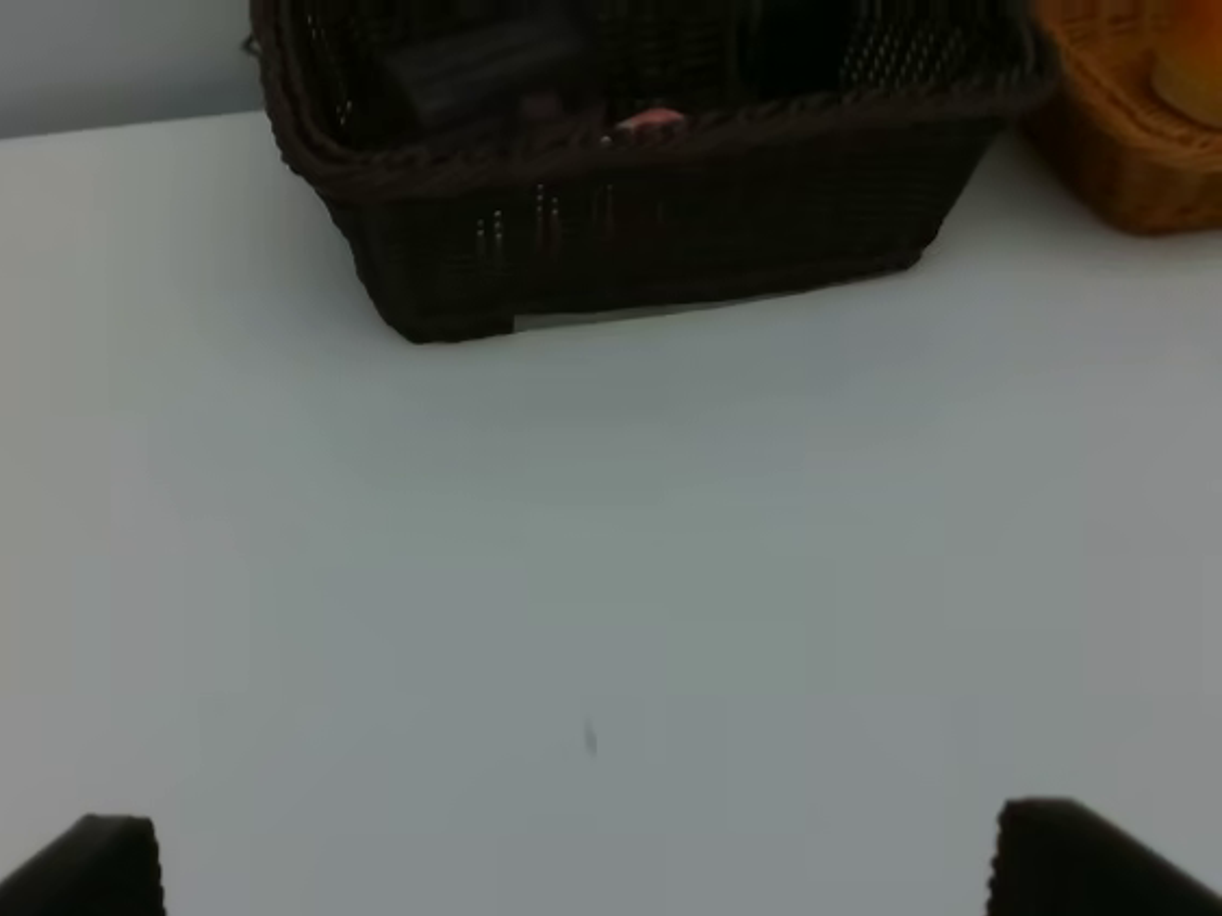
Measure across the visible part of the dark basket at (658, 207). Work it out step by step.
Actual size ≈ 26.5 cm
Opposite edges: (294, 171), (973, 171)
Apparent size = 973 − 294 = 679 px
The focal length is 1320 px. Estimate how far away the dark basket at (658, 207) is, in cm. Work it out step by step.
Depth = focal length × actual size / apparent size = 1320 × 26.5 / 679 = 51.5 cm
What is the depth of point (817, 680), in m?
0.45
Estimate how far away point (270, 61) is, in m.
0.52
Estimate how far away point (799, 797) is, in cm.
41.8
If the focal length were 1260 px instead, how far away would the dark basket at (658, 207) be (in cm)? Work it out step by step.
Depth = focal length × actual size / apparent size = 1260 × 26.5 / 679 = 49.2 cm
